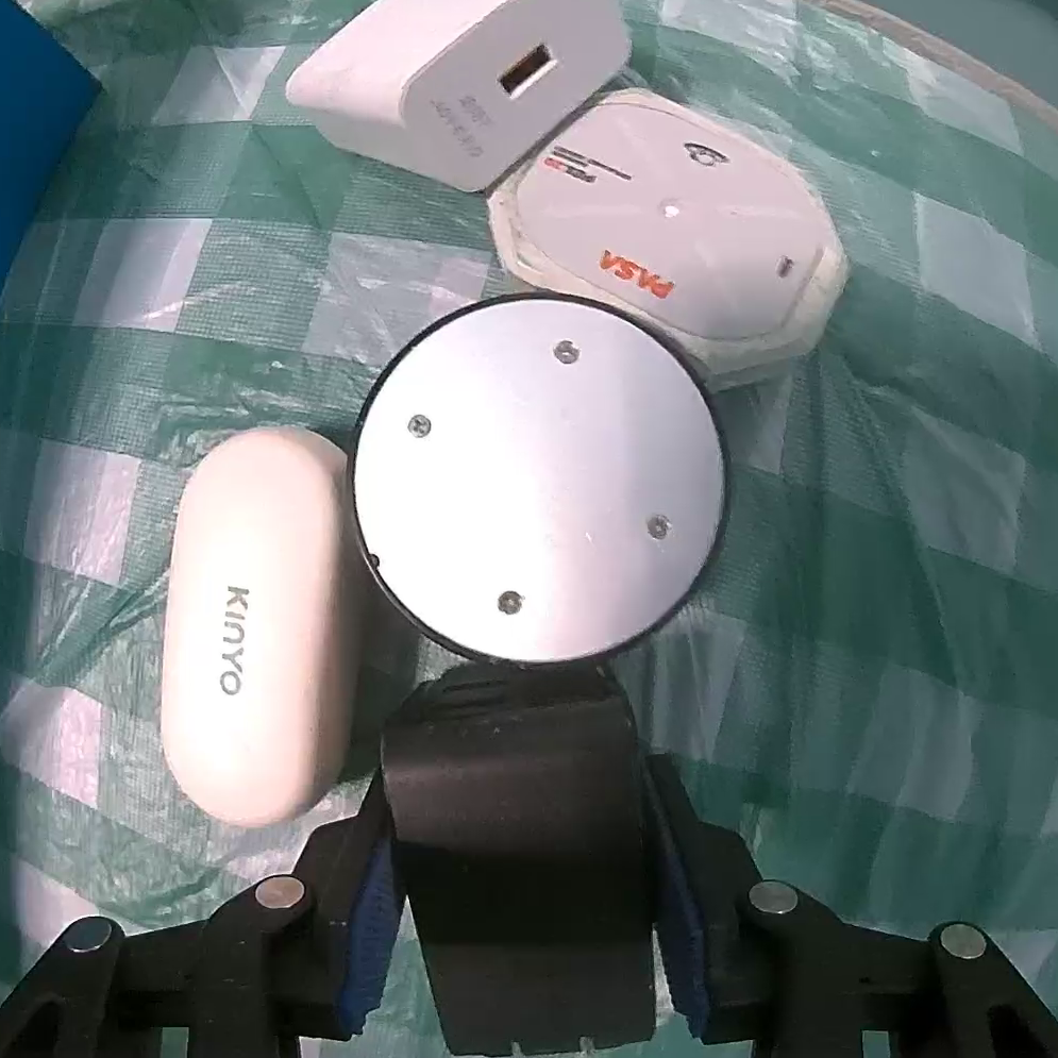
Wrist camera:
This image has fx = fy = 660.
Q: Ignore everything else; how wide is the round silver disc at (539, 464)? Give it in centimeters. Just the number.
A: 5.8
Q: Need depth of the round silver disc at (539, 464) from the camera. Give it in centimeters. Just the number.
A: 9.8
